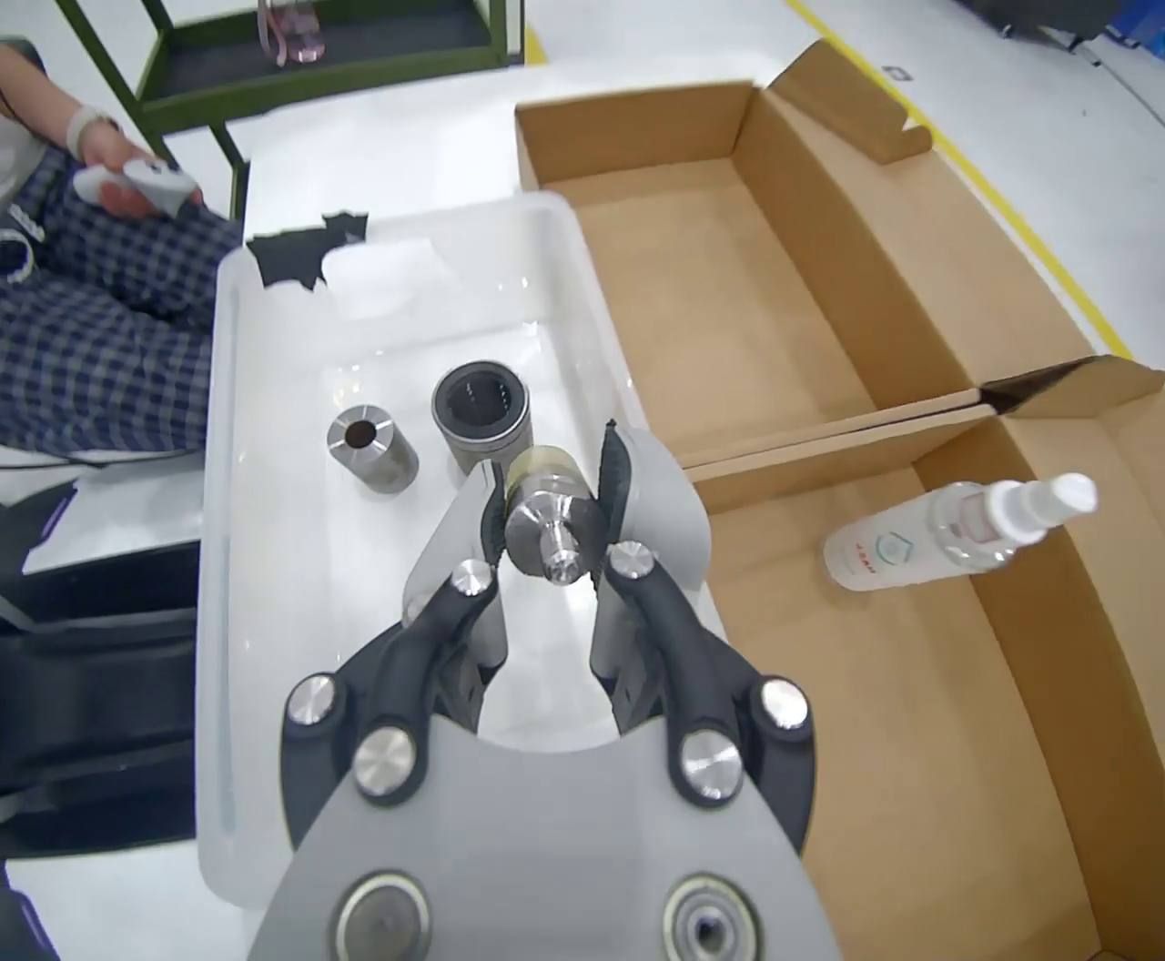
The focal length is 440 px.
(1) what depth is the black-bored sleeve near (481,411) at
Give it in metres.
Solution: 0.264m.
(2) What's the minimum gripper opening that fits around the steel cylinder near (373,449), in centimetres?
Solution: 3.6cm.
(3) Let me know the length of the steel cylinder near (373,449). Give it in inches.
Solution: 2.3in.
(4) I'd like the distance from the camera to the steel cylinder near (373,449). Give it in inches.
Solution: 9.4in.
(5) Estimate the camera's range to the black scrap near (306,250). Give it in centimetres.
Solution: 23.8cm.
